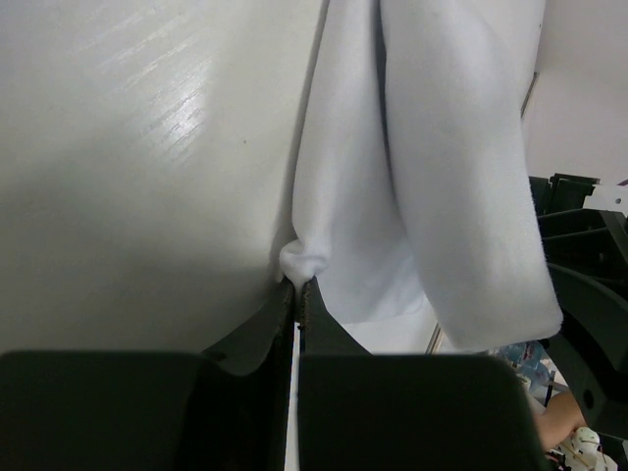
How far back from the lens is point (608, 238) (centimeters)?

The depth is 17.5cm.

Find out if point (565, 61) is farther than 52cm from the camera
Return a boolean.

true

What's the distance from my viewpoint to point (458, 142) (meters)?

Its depth is about 0.142m.

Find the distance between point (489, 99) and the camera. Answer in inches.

Point (489, 99) sits about 5.7in away.

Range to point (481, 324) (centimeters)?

I'd say 15.3cm.

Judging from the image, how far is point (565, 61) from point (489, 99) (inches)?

Straight line: 29.3in.

